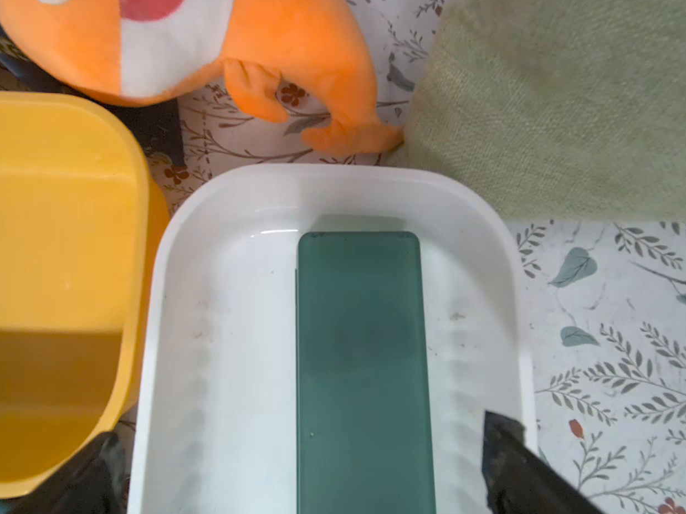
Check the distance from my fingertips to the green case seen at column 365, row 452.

9.7cm

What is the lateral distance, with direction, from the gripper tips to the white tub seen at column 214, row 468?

5.1cm left

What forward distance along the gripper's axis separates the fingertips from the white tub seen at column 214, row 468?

7.1cm

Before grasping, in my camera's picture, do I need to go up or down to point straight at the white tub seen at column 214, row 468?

down

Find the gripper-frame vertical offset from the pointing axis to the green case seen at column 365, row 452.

7.5cm down

